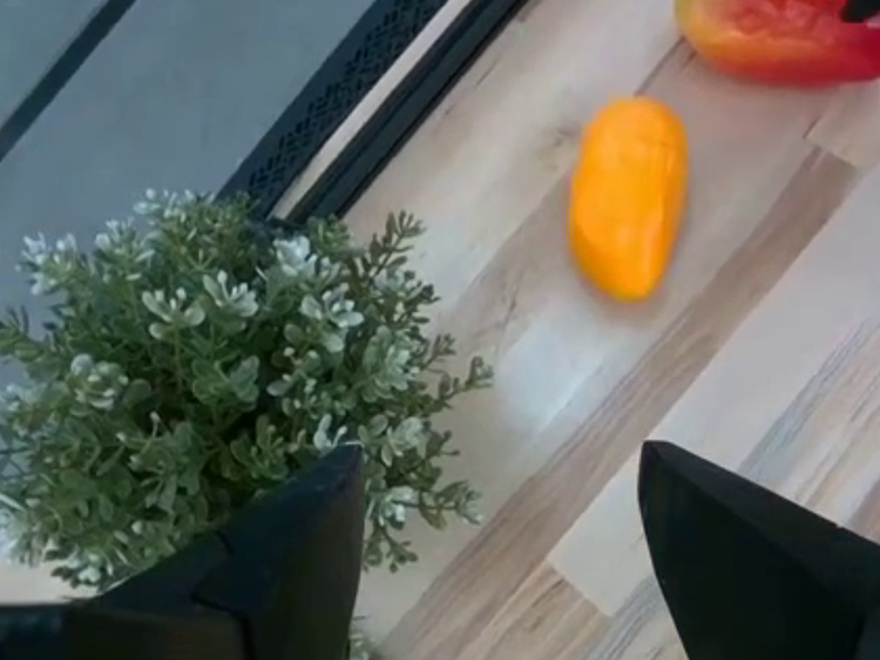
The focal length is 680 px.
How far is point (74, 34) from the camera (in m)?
1.711
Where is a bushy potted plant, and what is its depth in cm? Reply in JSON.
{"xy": [229, 350], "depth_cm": 21.3}
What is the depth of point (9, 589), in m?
0.436
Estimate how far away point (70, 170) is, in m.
1.612
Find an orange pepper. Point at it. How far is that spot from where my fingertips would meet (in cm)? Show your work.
Where the fingertips would meet: at (501, 475), depth: about 11.0 cm
Orange pepper: at (629, 181), depth: about 34.3 cm
Forward = object depth - fingertip depth = 34.3 - 11.0 = 23.3 cm
Right of the fingertips: about 8.7 cm
Down from the fingertips: about -10.8 cm
Distance = sqrt(forward^2 + right^2 + down^2) = sqrt(23.3^2 + 8.7^2 + (-10.8)^2) = 27.1 cm
